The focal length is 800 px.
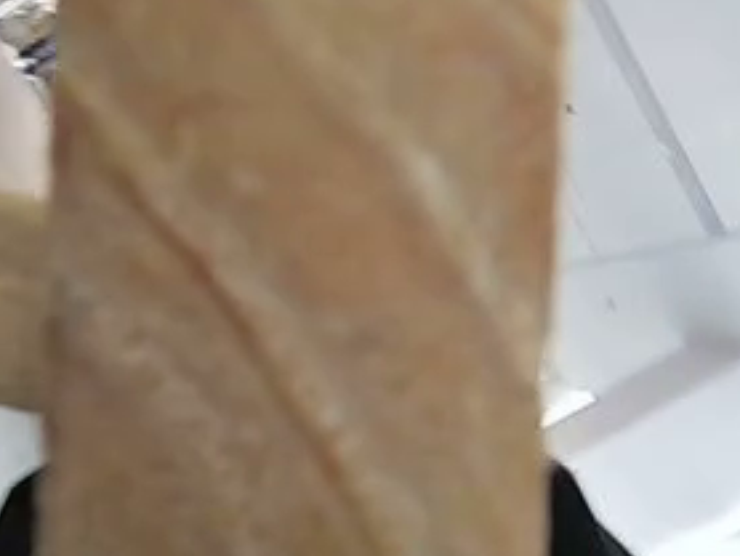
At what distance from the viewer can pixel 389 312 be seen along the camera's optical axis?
2.34 inches

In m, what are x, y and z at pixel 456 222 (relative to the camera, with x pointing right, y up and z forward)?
(0.006, 0.004, 0.062)

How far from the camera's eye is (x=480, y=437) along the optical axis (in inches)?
2.31

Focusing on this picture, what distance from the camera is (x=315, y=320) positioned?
0.058 meters

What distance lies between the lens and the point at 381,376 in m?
0.058

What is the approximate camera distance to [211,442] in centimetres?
5.6

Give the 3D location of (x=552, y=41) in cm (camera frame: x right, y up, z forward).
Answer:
(1.3, 1.7, 6.6)

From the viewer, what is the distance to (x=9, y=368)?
81 mm

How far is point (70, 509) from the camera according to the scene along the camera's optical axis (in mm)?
54

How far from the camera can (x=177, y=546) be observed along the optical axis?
0.177 ft

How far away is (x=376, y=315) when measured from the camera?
0.194ft

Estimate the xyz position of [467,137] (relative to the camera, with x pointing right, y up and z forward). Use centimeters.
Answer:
(0.7, 1.0, 6.3)
